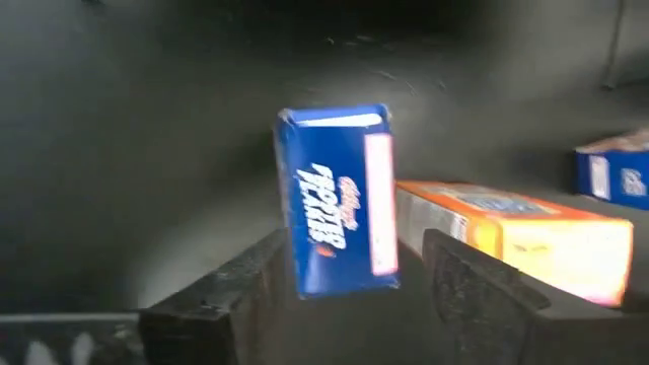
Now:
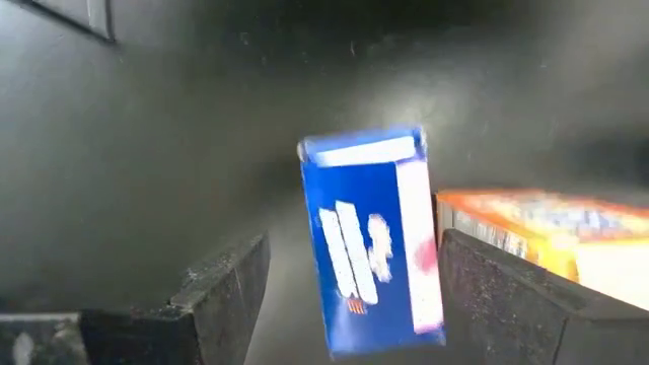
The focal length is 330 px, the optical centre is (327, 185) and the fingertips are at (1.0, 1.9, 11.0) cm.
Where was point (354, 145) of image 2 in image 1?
[328, 117]
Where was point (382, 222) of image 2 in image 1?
[351, 182]
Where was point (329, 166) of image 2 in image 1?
[309, 126]
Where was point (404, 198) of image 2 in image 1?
[369, 164]
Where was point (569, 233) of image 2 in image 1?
[500, 212]
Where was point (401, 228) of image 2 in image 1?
[366, 187]
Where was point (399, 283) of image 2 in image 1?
[362, 232]
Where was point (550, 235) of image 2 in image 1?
[486, 213]
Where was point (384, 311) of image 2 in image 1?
[350, 257]
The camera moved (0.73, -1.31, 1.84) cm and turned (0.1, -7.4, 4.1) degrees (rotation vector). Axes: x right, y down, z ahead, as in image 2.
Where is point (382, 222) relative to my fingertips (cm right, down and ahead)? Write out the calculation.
Match in image 1: (351, 182)
Lens distortion: small
Without the rotation = (351, 182) rotated by (-0.1, 7.4, -4.1) degrees = (394, 179)
Shift in y = 179 - 222 = -43 px
Pixels from centre = 179 - 185 = -6 px
Depth = (focal length * move down - pixels from centre * move ahead) / shift = (330 * (-1.31) - (-6) * 1.84) / (-43) = (-432.3 - (-11.04)) / (-43) = -421.26 / (-43) = 9.8 cm
Right of the camera = (x - centre x) * depth / focal length = (382 - 327) * 9.8 / 330 = 1.6 cm
Down from the camera = (y - centre y) * depth / focal length = (222 - 185) * 9.8 / 330 = 1.1 cm
Offset = (right, down, depth) - fingertips = (1.6, 1.1, 9.8) - (1.0, 1.9, 11.0) = (0.6, -0.8, -1.2) cm
Between the fingers? maybe
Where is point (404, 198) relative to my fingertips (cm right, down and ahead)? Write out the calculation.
Match in image 1: (369, 164)
Lens distortion: small
Without the rotation = (369, 164) rotated by (-0.1, 7.4, -4.1) degrees = (412, 159)
Shift in y = 159 - 198 = -39 px
Pixels from centre = 159 - 185 = -26 px
Depth = (focal length * move down - pixels from centre * move ahead) / shift = (330 * (-1.31) - (-26) * 1.84) / (-39) = (-432.3 - (-47.84)) / (-39) = -384.46 / (-39) = 9.9 cm
Right of the camera = (x - centre x) * depth / focal length = (404 - 327) * 9.9 / 330 = 2.3 cm
Down from the camera = (y - centre y) * depth / focal length = (198 - 185) * 9.9 / 330 = 0.4 cm
Offset = (right, down, depth) - fingertips = (2.3, 0.4, 9.9) - (1.0, 1.9, 11.0) = (1.3, -1.5, -1.1) cm
Between the fingers? no
